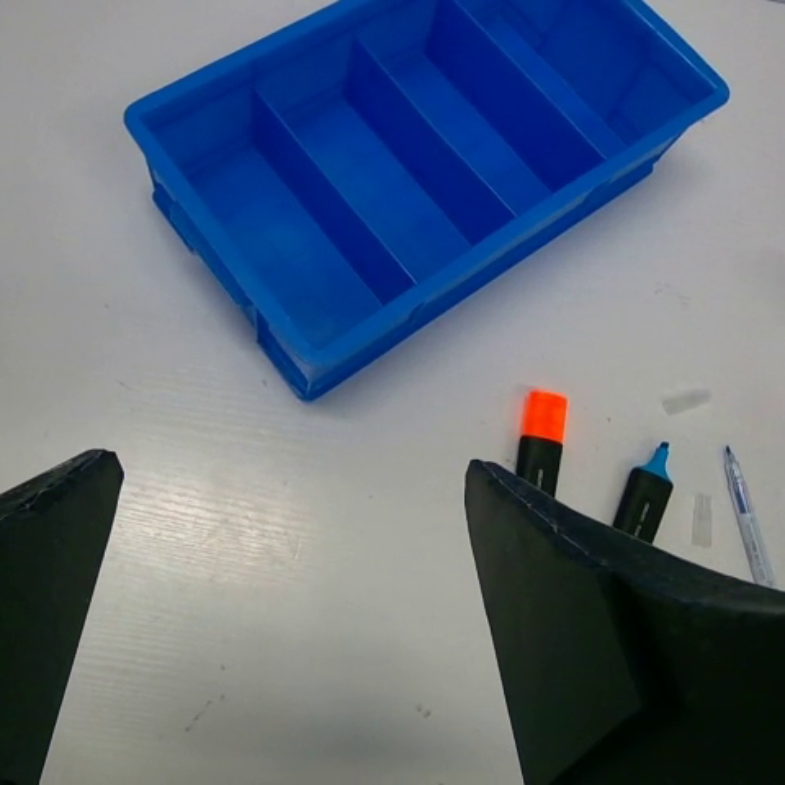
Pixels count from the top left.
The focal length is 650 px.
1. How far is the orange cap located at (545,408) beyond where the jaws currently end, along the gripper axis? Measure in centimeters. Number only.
17.8
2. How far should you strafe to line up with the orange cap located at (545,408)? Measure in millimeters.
154 right
